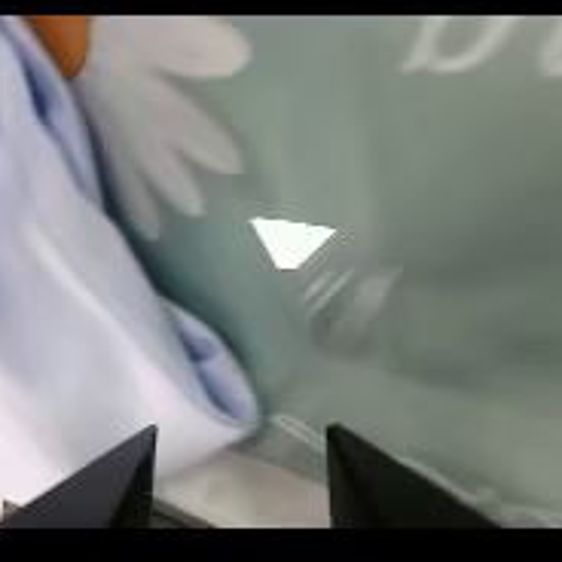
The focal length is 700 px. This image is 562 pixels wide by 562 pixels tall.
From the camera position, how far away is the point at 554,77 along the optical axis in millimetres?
120

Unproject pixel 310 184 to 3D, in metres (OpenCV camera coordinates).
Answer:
(0.006, -0.022, 0.160)

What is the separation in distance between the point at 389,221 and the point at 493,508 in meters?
0.09

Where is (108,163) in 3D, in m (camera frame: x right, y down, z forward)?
(-0.048, -0.033, 0.195)

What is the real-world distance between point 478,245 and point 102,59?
10.1 centimetres

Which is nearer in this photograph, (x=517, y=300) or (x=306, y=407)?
(x=517, y=300)

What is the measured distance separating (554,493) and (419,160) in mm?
89

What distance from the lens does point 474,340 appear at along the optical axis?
0.520 ft

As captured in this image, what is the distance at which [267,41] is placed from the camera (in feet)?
0.48

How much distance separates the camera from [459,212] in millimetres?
143

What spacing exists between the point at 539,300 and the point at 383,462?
52mm

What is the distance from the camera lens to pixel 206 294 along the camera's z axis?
0.20 m

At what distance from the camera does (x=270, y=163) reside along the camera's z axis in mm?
163

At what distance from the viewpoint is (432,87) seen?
0.434ft

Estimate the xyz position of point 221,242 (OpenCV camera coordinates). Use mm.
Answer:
(-16, -10, 187)

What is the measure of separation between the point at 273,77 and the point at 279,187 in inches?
1.03

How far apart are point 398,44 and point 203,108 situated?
5.2cm

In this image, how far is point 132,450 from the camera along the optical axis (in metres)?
0.17

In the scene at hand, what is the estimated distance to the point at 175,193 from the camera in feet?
0.61
